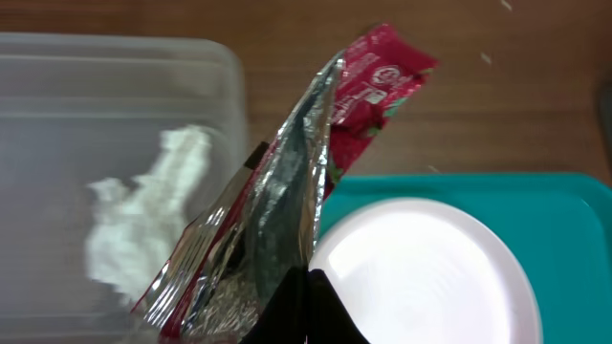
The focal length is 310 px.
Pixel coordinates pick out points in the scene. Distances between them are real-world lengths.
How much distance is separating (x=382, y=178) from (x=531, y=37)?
0.733 feet

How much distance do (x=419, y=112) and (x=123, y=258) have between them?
273 millimetres

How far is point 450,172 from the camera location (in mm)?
281

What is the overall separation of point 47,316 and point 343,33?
1.152 ft

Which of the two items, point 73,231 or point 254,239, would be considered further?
point 73,231

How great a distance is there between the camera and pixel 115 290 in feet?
0.80

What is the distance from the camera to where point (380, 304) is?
250 mm

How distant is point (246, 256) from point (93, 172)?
0.738 ft

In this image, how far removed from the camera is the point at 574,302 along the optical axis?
0.26 metres

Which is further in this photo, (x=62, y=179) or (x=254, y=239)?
(x=62, y=179)

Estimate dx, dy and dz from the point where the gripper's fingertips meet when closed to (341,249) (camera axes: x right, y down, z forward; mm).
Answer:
(29, 29, 159)

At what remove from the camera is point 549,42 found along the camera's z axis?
313mm

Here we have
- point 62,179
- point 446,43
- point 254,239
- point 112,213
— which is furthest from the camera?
point 446,43

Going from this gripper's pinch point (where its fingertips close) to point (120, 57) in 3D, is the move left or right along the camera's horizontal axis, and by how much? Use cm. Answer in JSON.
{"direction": "left", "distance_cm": 10.9}

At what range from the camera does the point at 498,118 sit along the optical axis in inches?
11.57

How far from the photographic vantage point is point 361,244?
257mm

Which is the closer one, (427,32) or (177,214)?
(177,214)

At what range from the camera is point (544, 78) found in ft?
1.00

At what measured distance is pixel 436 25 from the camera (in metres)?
0.31

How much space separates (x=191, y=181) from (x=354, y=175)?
137 mm

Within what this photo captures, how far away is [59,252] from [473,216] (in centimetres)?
34.9

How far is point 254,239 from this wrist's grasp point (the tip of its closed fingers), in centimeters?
2.5

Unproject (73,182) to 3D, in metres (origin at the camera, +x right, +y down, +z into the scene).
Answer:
(-0.199, 0.008, 0.261)

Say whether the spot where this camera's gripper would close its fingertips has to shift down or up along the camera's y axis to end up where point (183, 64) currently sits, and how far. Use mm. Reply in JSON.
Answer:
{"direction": "up", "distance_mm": 97}

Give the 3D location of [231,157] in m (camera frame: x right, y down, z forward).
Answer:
(-0.066, -0.014, 0.270)

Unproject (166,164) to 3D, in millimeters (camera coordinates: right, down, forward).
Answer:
(-111, -7, 245)

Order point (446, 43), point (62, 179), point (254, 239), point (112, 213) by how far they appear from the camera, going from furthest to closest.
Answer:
point (446, 43) > point (62, 179) > point (112, 213) > point (254, 239)
